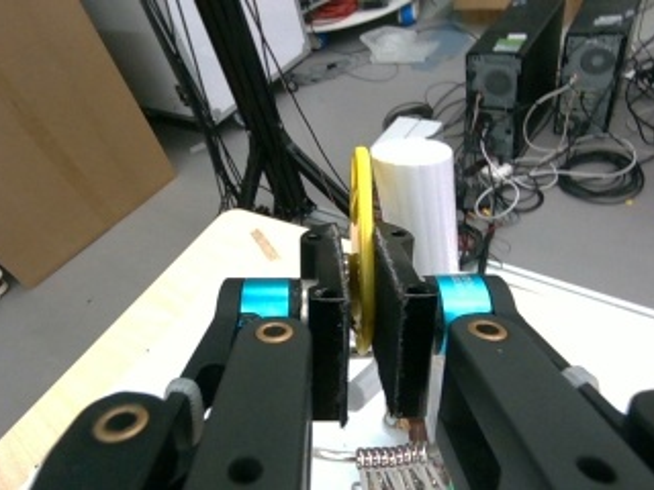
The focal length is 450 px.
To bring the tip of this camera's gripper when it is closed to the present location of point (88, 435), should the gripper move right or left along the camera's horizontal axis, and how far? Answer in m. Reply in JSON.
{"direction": "left", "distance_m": 0.032}

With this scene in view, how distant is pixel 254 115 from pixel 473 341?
1.199 m

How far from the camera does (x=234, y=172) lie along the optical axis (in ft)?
4.569

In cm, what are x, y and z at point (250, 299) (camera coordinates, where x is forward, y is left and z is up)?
(8.6, 1.5, -1.1)

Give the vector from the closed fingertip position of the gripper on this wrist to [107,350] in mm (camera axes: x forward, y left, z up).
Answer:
(349, 238, -106)

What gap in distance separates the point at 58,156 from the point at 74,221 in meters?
0.250

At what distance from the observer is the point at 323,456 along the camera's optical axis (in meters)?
0.317

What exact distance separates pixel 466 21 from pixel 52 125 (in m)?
1.983

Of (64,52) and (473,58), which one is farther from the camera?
(64,52)

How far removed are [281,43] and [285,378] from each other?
2247 millimetres

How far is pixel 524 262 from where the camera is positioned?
3.915 ft

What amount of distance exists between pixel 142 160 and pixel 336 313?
1.863 metres

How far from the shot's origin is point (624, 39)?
1249 millimetres

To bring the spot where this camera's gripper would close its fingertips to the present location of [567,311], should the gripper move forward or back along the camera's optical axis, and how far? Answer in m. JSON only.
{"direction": "forward", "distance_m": 0.263}

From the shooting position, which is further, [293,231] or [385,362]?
[293,231]

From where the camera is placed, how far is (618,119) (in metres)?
1.495

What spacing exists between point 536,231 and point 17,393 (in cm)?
155.6

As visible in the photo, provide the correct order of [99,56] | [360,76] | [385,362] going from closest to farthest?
1. [385,362]
2. [99,56]
3. [360,76]

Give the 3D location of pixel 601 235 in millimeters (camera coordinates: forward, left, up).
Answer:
(1194, -720, 24)

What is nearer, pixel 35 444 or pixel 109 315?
pixel 35 444

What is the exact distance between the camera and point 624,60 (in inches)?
51.34

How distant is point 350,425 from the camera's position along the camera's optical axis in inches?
13.01

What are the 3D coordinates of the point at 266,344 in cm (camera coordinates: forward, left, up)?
(6.8, 0.9, -1.5)

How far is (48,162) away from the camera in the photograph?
1.472 meters

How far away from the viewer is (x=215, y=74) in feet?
5.908

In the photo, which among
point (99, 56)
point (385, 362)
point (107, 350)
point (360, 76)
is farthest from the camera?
point (360, 76)

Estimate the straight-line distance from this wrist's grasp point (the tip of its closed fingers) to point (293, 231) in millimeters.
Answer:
417
